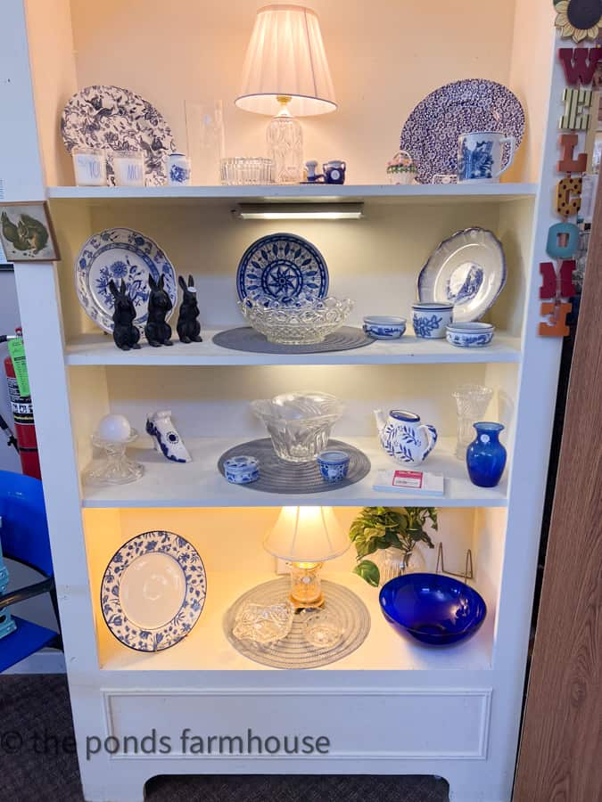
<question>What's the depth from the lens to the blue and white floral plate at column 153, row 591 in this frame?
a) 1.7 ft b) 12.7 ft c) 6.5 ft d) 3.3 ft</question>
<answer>c) 6.5 ft</answer>
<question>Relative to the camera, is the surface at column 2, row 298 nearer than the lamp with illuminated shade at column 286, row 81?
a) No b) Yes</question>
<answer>a) No</answer>
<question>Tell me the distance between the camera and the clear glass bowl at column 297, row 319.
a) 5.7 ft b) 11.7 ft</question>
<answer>a) 5.7 ft</answer>
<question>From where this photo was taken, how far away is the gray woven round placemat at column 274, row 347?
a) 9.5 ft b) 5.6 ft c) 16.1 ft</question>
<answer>b) 5.6 ft</answer>
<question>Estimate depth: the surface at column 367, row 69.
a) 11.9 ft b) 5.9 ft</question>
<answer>b) 5.9 ft</answer>
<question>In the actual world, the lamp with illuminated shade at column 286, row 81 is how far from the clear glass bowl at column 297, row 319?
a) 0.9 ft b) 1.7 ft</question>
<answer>b) 1.7 ft</answer>
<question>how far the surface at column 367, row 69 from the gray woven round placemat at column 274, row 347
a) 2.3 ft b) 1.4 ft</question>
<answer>a) 2.3 ft</answer>
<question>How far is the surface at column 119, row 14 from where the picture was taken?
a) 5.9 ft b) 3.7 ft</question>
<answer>a) 5.9 ft</answer>
